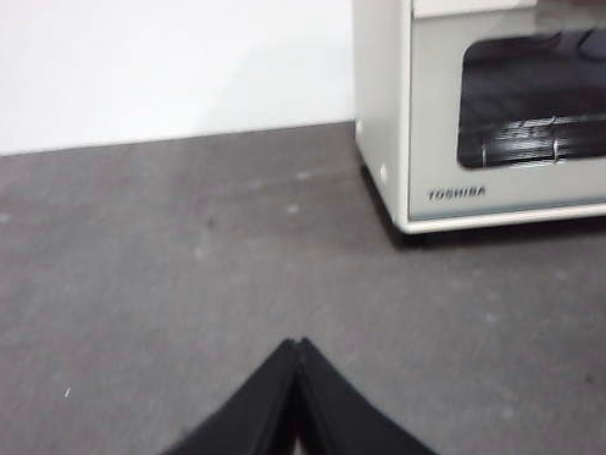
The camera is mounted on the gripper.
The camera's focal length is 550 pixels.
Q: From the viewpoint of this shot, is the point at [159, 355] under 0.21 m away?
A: No.
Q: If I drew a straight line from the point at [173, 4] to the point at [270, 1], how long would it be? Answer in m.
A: Approximately 0.11 m.
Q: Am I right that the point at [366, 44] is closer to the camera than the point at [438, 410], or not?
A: No.
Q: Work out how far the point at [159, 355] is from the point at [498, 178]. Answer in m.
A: Approximately 0.26 m.
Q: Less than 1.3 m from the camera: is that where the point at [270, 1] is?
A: Yes.
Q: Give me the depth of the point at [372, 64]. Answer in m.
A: Approximately 0.45 m.
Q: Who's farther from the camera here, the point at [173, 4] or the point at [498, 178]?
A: The point at [173, 4].
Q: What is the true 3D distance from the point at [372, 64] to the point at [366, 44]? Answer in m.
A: Approximately 0.03 m.
